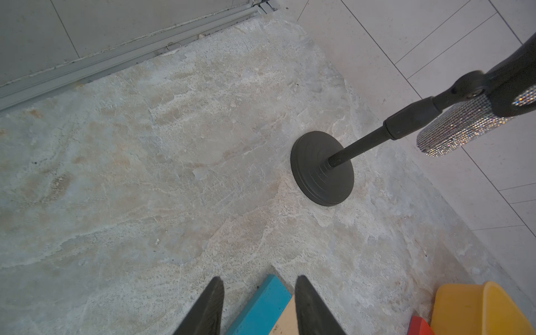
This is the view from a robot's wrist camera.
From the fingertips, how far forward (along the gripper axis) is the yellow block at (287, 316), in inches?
About 1.9 inches.

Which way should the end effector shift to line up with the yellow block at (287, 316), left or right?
Right!

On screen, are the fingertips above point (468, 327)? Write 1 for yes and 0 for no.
1.

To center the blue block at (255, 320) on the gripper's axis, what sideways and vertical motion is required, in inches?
0.2 inches left, then 4.3 inches down.

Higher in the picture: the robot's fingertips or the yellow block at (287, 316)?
The robot's fingertips.

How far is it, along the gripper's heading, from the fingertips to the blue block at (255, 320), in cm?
About 4.0 centimetres.

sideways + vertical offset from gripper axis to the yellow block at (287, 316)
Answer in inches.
1.1 inches right, then 4.7 inches down.

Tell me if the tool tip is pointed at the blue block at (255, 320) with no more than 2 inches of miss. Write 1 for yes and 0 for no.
0

